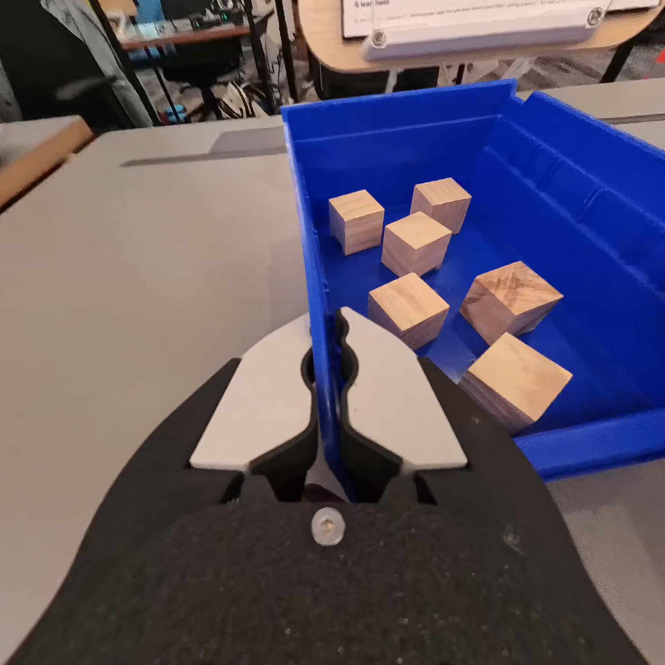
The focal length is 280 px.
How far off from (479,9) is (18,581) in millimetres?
544

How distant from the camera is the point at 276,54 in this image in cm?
218.7

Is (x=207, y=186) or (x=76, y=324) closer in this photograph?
(x=76, y=324)

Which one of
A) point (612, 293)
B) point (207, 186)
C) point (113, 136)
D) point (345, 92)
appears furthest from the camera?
point (345, 92)

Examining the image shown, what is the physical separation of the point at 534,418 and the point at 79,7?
1.65m

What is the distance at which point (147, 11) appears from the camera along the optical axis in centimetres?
228.2

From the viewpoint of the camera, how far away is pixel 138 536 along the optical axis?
5.1 centimetres

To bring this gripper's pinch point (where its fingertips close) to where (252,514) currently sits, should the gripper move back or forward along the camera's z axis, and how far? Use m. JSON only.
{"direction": "back", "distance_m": 0.093}

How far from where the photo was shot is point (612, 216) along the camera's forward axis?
0.18 m

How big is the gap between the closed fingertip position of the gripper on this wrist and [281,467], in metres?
0.09

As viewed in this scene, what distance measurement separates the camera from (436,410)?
2.97 inches

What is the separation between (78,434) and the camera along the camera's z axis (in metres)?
0.20

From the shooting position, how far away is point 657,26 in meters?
2.86

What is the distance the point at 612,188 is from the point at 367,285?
0.574 ft

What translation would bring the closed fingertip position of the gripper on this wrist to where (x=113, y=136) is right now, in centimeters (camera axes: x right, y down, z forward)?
(-44.8, -39.2, 42.8)

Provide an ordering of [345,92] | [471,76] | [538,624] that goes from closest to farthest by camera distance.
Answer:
[538,624]
[345,92]
[471,76]

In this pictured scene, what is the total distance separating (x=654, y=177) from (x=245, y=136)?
1.840 ft

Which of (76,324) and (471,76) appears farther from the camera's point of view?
(471,76)

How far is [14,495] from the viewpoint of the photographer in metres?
0.18

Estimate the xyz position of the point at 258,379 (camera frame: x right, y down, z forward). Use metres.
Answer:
(-0.023, 0.014, 0.086)

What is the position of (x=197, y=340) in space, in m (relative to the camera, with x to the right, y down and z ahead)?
(-0.116, 0.007, 0.240)

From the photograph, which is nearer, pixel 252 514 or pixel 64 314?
pixel 252 514

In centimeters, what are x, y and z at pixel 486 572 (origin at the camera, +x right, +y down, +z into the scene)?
(2.4, 3.8, 4.4)

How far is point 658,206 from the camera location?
16.3cm

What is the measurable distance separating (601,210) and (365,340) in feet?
0.69

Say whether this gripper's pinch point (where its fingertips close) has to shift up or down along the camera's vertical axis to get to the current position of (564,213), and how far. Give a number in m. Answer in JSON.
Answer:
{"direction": "up", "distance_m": 0.082}
